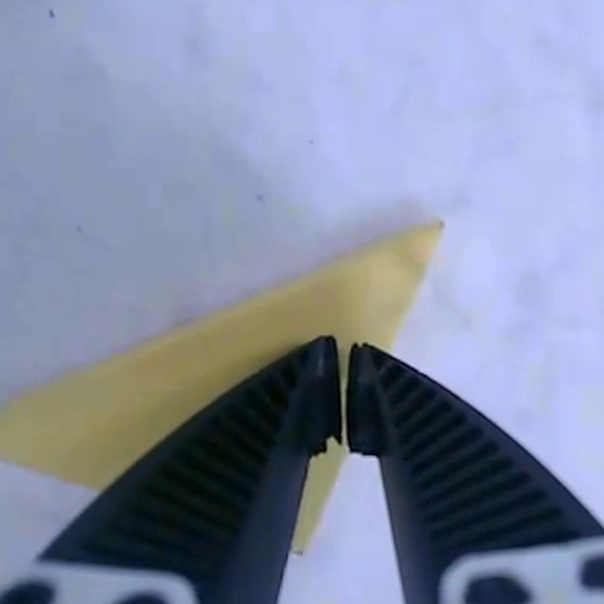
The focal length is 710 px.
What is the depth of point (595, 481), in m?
0.15
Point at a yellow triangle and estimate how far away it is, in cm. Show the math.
Location: (174, 388)
Opposite edges: (15, 463), (423, 275)
Span in pixels = √((423 − 15)² + (463 − 275)²) = 449 px
True span ≈ 8.6 cm
Depth = focal length × true span / span in pixels = 710 × 8.6 / 449 = 13.6 cm
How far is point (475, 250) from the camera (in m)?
0.14
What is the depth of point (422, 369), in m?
0.14
